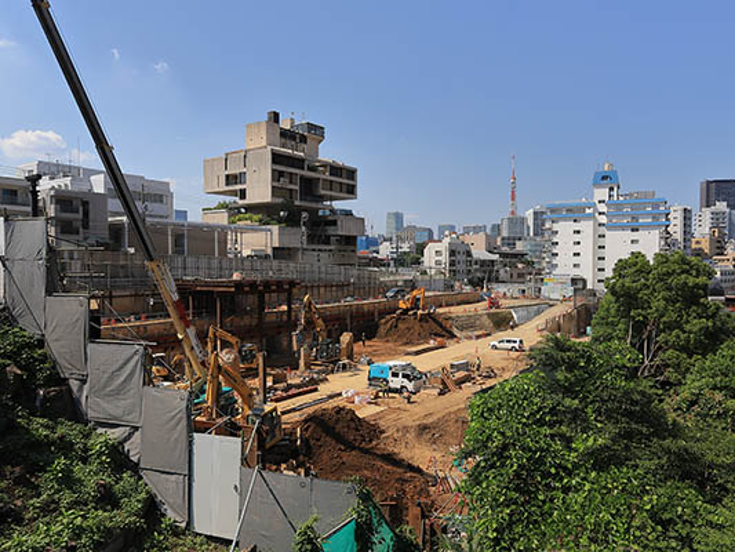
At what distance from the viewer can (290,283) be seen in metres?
37.3

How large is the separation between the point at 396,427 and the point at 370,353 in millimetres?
20545

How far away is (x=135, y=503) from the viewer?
12295 mm

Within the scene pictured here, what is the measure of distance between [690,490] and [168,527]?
11.8 metres

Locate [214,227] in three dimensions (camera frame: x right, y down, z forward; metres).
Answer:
(-17.37, -5.55, 58.61)

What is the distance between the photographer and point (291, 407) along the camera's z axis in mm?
26124

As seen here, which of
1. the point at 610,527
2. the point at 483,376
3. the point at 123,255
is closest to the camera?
the point at 610,527

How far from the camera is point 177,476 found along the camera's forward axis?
42.1 ft

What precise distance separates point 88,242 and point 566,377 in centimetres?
4552

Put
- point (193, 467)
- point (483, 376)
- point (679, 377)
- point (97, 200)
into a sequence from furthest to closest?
point (97, 200)
point (483, 376)
point (679, 377)
point (193, 467)

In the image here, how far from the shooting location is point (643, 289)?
3047 centimetres

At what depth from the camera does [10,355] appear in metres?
15.0

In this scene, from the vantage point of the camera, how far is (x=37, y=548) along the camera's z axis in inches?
374

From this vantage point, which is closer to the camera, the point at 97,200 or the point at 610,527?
the point at 610,527

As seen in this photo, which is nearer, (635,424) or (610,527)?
(610,527)

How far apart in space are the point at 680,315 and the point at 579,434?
19250mm

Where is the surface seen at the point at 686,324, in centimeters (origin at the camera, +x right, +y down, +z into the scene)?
(1689, 260, 2788)

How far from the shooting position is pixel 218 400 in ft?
59.4

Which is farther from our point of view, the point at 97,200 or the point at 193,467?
the point at 97,200

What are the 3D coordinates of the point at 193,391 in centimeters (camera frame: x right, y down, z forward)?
(-564, 373, 1675)

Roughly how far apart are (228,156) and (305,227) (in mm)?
16011

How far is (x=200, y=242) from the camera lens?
62.6 m

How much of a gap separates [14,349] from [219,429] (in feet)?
21.1
